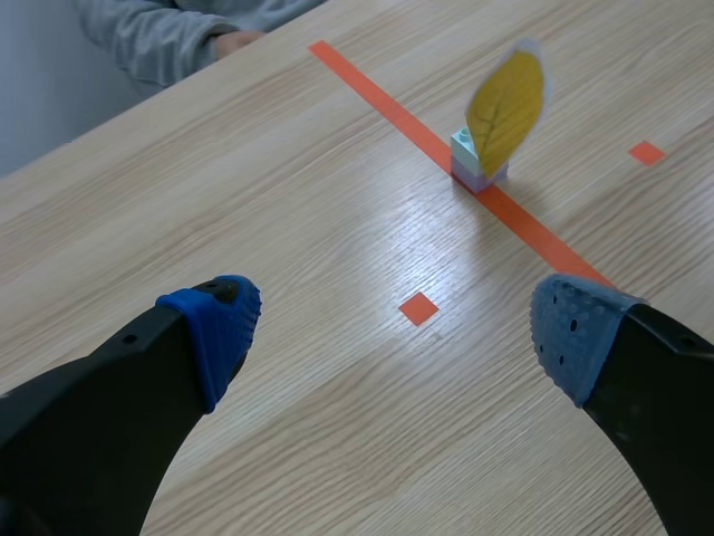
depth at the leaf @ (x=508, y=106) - 10.7 in
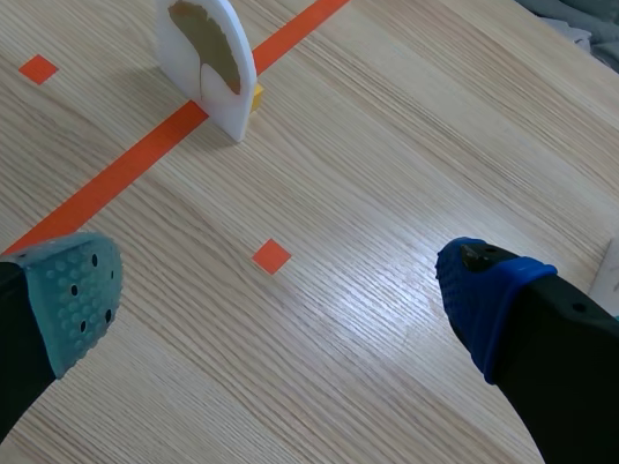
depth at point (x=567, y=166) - 15.6 in
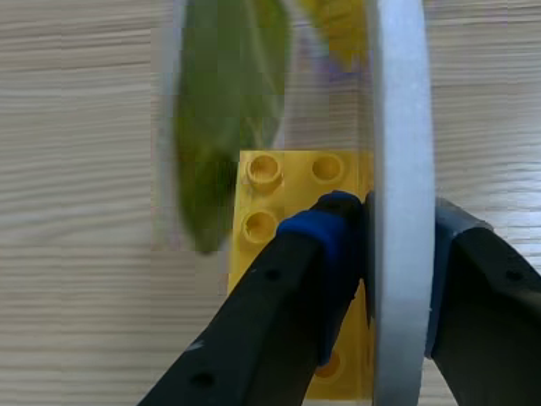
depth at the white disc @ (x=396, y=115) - 3.9 in
